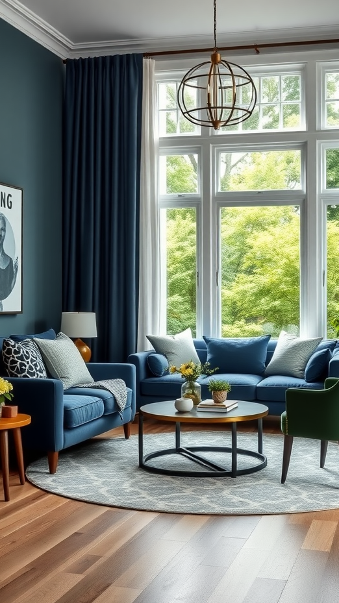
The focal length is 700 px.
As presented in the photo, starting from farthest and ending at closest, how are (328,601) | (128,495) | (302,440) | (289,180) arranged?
1. (289,180)
2. (302,440)
3. (128,495)
4. (328,601)

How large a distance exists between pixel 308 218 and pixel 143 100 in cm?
213

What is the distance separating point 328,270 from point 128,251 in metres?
2.07

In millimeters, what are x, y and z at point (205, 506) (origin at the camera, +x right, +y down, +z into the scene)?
(204, 1160, 3974)

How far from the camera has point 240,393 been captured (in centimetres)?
634

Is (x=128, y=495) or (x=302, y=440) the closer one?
(x=128, y=495)

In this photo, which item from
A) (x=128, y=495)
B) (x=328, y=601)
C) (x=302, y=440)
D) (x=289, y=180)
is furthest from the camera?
(x=289, y=180)

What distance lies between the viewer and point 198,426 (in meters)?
6.74

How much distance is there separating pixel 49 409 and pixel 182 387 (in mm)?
971

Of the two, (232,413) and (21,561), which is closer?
(21,561)

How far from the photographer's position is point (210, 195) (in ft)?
24.5

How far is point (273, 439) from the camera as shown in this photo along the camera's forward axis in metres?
6.07

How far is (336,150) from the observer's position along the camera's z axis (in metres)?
7.22

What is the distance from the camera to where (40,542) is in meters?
3.40

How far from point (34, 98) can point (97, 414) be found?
336cm

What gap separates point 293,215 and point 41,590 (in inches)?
207

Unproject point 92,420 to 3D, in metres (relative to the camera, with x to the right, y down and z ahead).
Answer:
(-0.56, 0.87, 5.14)

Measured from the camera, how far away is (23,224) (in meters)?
6.53

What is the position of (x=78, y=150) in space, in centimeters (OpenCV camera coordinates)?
(-97, -159, 743)

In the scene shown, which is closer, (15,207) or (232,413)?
(232,413)

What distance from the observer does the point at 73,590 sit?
280 centimetres

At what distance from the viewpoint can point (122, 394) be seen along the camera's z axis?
554 cm

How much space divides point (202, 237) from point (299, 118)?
5.20 feet
